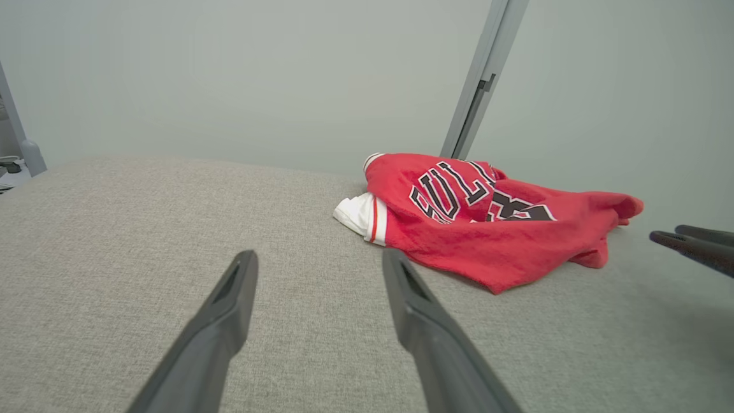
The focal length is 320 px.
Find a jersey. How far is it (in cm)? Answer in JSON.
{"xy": [484, 226], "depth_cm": 27.1}
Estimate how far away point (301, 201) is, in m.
0.351
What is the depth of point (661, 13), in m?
0.560
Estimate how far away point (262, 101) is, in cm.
65.7
